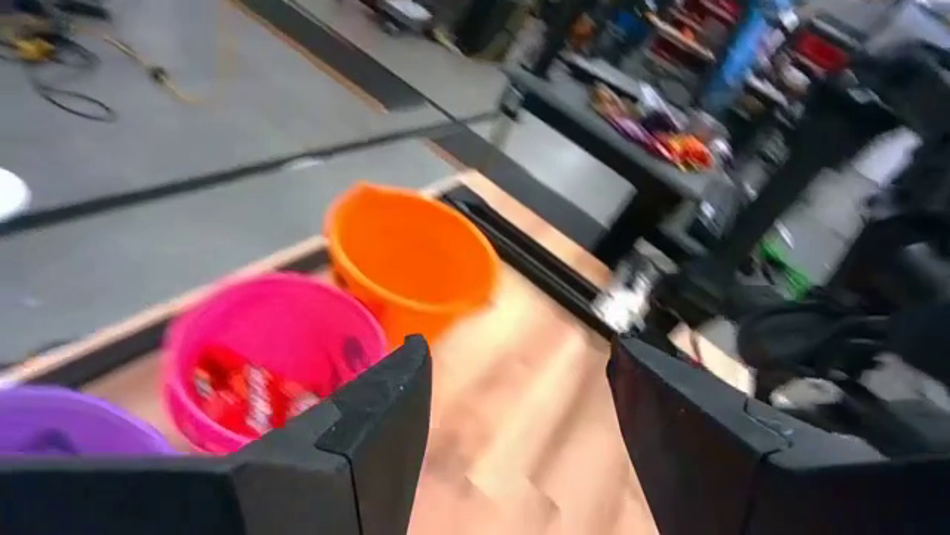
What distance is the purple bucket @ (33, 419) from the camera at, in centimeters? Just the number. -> 24.1
